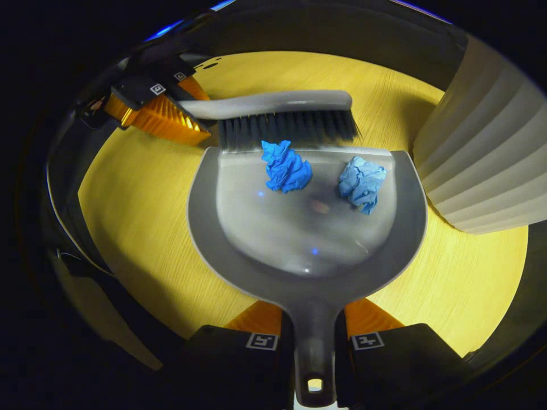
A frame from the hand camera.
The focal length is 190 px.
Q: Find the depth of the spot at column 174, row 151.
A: 253 mm
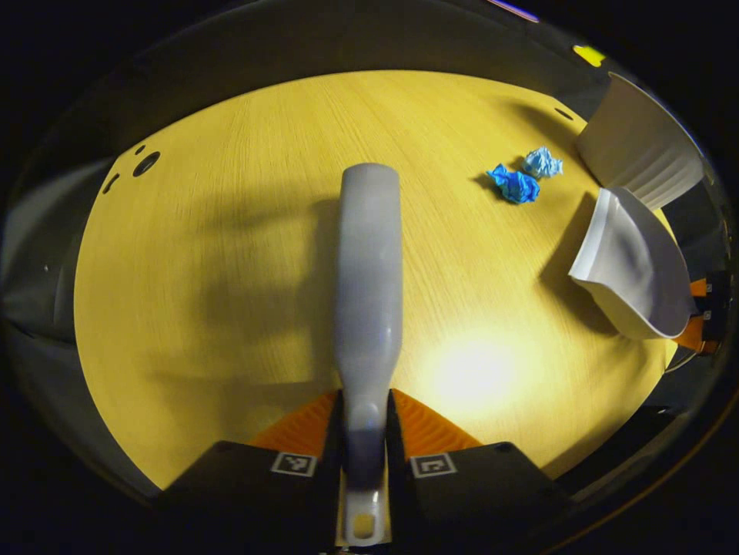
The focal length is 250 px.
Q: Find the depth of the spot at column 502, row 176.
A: 192 mm
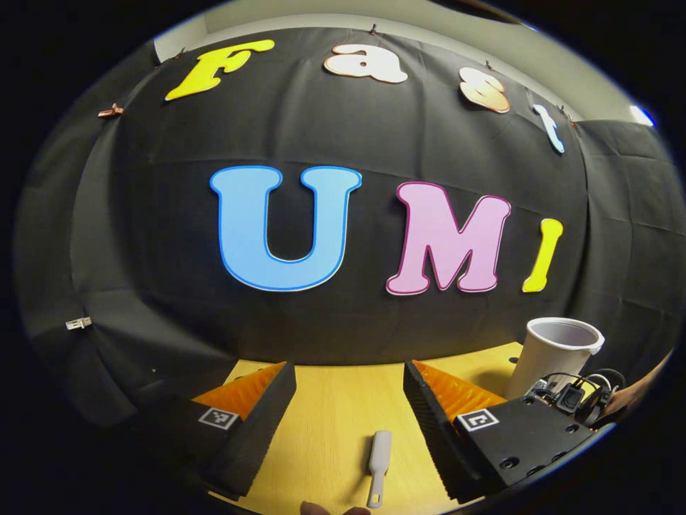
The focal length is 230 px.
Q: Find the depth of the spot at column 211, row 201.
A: 427 mm
